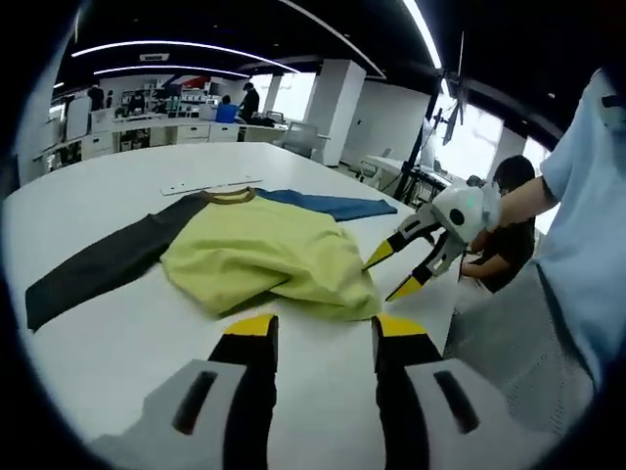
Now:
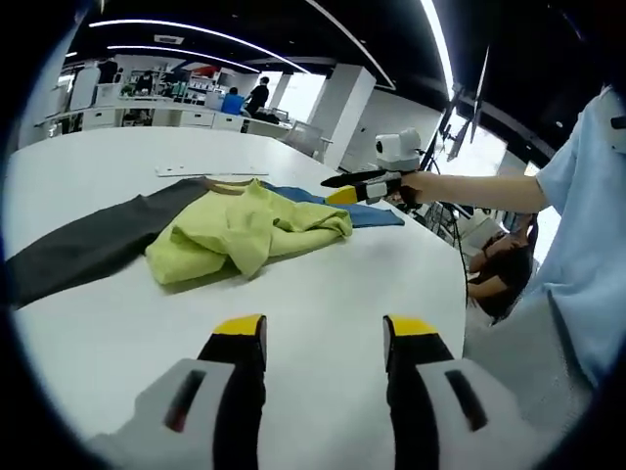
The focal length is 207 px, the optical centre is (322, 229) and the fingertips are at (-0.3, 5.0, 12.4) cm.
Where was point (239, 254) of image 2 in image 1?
[245, 259]
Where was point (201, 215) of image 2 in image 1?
[205, 225]
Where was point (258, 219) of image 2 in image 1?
[256, 224]
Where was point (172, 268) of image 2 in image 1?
[187, 278]
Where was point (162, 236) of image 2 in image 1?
[172, 248]
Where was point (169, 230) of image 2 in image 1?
[178, 242]
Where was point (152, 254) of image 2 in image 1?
[167, 264]
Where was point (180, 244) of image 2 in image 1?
[190, 254]
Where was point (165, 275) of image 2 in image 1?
[181, 286]
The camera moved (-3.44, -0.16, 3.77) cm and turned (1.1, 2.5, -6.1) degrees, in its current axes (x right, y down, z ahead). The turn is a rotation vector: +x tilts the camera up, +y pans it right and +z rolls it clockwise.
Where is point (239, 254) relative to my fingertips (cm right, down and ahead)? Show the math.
In image 1: (245, 259)
Lens distortion: too large to triangulate
Depth by eye: about 19.7 cm
Right of the camera: about -8.5 cm
Down from the camera: about 2.5 cm
From the fingertips = (right, down, depth) - fingertips = (-8.5, 2.5, 19.7) - (-0.3, 5.0, 12.4) = (-8.2, -2.5, 7.3) cm
Would closing now pinch that exact spot? no
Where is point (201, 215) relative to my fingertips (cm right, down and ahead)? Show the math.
In image 1: (205, 225)
Lens distortion: too large to triangulate
Depth by eye: about 26.1 cm
Right of the camera: about -17.4 cm
Down from the camera: about -2.0 cm
From the fingertips = (right, down, depth) - fingertips = (-17.4, -2.0, 26.1) - (-0.3, 5.0, 12.4) = (-17.1, -7.0, 13.7) cm
Would closing now pinch that exact spot? no
